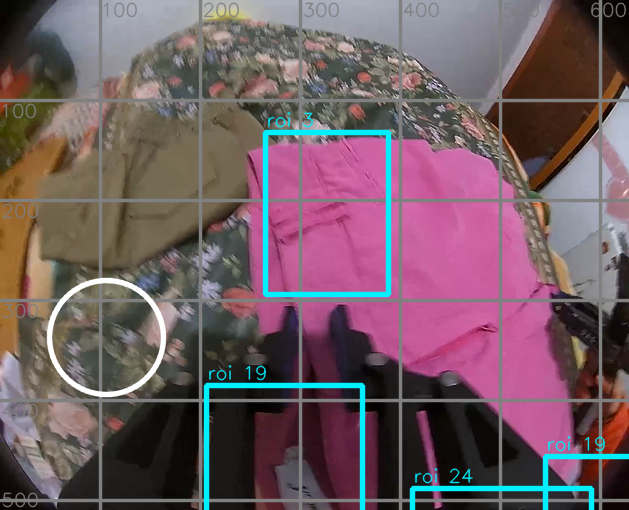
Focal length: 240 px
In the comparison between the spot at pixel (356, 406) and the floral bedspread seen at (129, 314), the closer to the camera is the spot at pixel (356, 406).
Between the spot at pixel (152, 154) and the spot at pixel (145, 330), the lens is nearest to the spot at pixel (145, 330).
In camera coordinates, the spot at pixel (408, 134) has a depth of 22.5 cm.
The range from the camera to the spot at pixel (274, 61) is 30.3 cm.
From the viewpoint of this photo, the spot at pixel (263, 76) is 30.6 cm away.
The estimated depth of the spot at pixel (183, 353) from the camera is 11.2 cm.
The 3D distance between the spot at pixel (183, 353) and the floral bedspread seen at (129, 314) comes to 11.3 cm.
